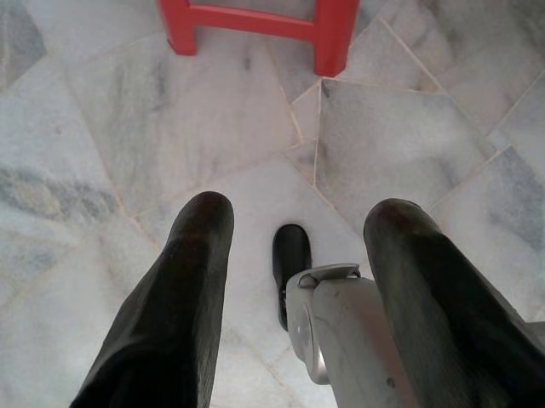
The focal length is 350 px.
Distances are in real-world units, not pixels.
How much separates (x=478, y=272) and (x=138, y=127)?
0.70 m

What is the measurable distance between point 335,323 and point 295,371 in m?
0.49

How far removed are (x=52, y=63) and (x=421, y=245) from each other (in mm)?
820

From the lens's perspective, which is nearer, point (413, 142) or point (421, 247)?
point (421, 247)

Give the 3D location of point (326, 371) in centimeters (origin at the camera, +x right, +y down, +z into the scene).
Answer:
(3.6, 11.6, 24.2)

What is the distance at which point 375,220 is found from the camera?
10.1 cm

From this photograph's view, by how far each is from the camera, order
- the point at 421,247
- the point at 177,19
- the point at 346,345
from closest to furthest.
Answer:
1. the point at 421,247
2. the point at 346,345
3. the point at 177,19

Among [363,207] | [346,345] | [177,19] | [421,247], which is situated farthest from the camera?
[363,207]

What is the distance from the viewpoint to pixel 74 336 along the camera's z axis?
659mm

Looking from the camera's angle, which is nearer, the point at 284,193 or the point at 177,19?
the point at 177,19

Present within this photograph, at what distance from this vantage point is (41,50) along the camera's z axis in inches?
27.00

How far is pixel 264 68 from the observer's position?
0.68 m

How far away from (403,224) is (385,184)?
0.61 m

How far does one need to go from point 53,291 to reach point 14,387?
19.1 cm

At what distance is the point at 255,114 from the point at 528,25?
0.57 m

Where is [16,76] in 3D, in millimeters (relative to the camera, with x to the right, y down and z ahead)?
(-507, -255, 684)

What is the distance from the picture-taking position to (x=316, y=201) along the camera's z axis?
667 mm

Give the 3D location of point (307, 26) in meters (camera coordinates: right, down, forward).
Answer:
(0.052, -0.278, 0.539)

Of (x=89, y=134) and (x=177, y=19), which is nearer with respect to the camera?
(x=177, y=19)

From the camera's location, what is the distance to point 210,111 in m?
0.67

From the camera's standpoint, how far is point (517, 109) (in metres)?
0.68

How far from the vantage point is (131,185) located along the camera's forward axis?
668 millimetres

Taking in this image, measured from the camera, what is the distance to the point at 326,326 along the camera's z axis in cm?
23.7
